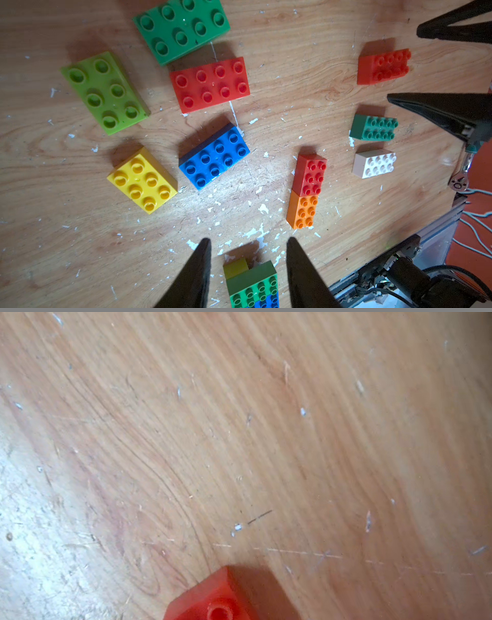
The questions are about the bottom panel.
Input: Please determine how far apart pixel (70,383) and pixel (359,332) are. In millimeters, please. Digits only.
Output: 121
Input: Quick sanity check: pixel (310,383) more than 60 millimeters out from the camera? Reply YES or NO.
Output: YES.
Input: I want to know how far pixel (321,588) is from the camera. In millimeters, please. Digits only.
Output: 137
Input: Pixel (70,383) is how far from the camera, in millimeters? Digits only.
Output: 130
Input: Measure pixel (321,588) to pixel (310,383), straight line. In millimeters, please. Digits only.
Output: 82
